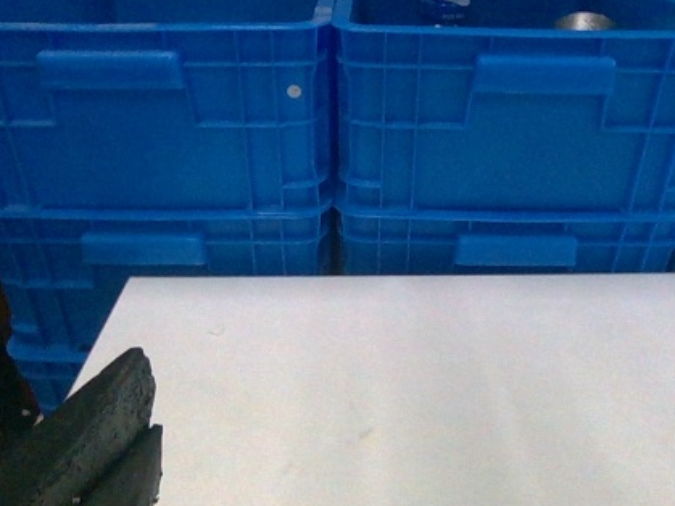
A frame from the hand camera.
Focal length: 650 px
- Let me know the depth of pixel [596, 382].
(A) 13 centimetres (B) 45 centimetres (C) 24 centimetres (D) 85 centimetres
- B
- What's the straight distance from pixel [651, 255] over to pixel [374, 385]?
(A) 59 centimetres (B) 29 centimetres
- B
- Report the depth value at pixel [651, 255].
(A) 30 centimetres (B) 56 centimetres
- B
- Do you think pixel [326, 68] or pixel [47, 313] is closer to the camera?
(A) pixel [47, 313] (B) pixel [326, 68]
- B
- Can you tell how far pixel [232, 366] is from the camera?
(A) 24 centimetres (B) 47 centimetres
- B
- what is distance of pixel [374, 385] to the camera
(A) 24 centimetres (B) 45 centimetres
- B
